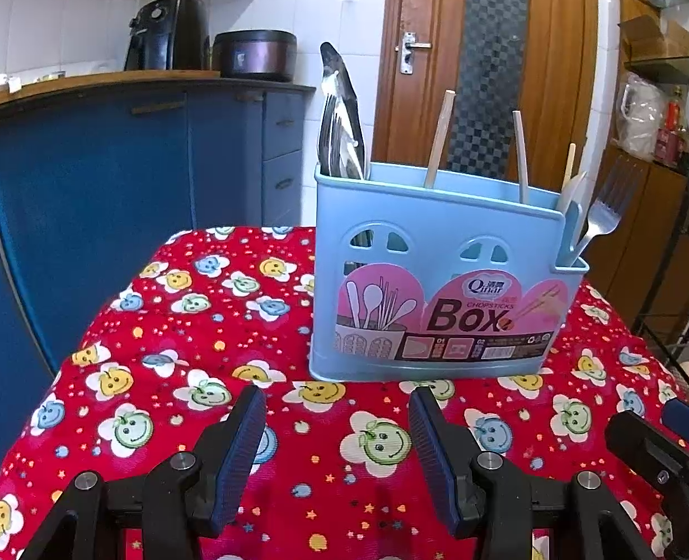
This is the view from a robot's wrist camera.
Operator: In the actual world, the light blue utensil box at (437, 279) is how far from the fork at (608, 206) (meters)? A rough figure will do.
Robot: around 0.15 m
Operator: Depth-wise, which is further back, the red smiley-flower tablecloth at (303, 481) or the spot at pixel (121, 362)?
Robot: the spot at pixel (121, 362)
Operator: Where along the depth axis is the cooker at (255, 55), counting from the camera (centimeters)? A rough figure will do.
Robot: around 98 cm
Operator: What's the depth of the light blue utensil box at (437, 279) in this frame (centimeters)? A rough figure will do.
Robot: around 19 cm
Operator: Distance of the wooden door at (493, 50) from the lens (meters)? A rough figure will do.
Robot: around 1.03 m
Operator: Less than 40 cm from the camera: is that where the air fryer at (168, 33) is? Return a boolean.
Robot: false
